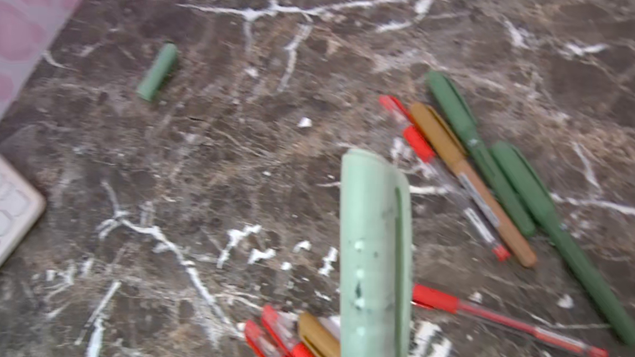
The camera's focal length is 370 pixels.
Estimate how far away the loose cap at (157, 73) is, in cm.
35.2
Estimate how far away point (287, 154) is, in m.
0.31
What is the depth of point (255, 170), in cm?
31.6
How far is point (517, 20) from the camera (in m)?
0.30
